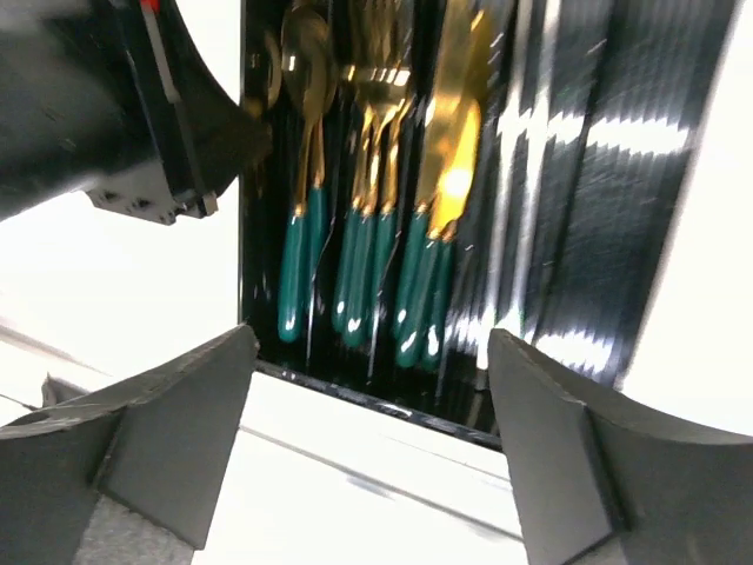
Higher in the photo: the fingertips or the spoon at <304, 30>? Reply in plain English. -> The spoon at <304, 30> is higher in the photo.
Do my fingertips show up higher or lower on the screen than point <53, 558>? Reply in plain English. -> The fingertips are higher in the image.
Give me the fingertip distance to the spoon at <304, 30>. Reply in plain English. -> The separation between the fingertips and the spoon at <304, 30> measures 0.193 m.
